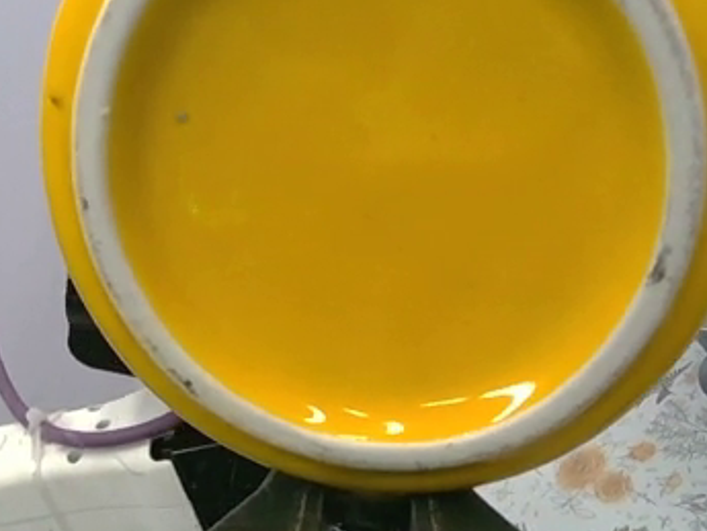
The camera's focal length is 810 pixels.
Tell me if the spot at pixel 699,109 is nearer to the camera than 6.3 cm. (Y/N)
N.

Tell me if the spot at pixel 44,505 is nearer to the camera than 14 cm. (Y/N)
N.

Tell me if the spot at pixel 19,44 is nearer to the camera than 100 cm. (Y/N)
Y.

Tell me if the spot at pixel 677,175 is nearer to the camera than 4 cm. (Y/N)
N.

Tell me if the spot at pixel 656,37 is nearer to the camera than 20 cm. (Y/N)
Y.

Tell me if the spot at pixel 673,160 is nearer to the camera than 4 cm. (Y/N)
N.

